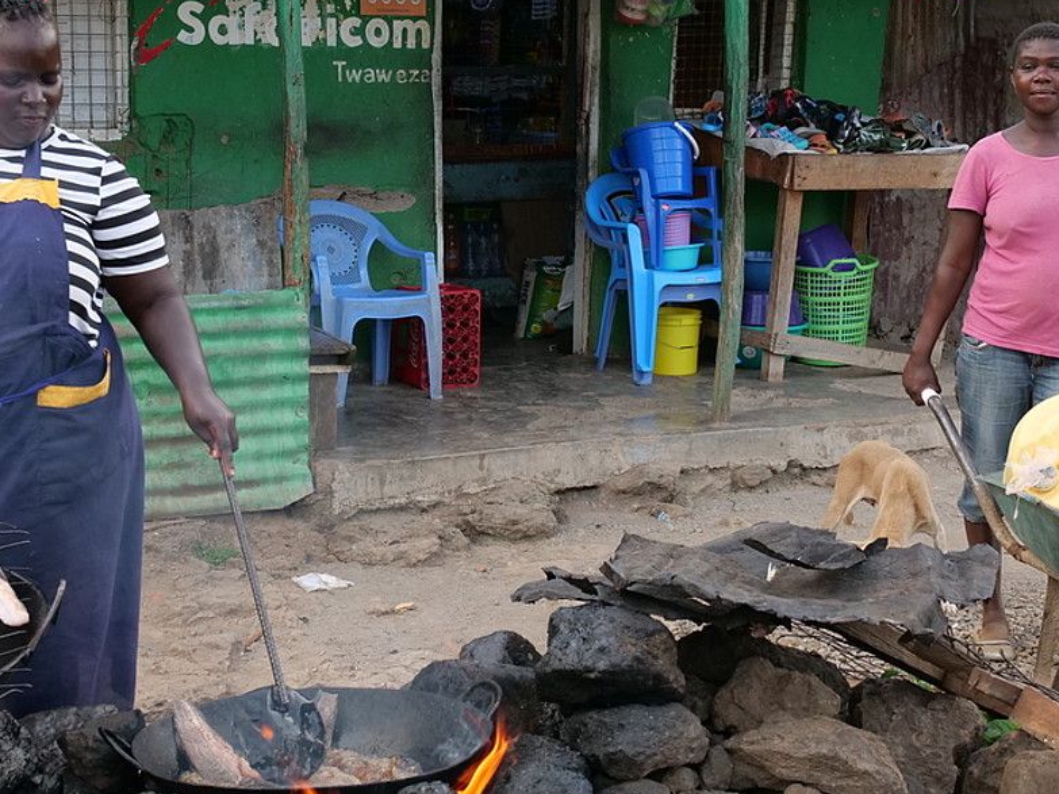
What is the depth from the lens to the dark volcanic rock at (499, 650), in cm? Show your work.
Edges: (458, 652), (541, 656)
Actual size parallel to the image plane ≈ 21.7 cm
Size in the image = √((541 - 458)² + (656 - 652)²) = 83 px
Focal length ≈ 1670 px
Distance = focal length × actual size / size in the image = 1670 × 21.7 / 83 = 436.6 cm
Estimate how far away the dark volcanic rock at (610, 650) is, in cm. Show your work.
Edges: (535, 673), (684, 674)
Actual size parallel to the image plane ≈ 34.7 cm
Size in the image = √((684 - 535)² + (674 - 673)²) = 149 px
Distance = focal length × actual size / size in the image = 1670 × 34.7 / 149 = 388.9 cm
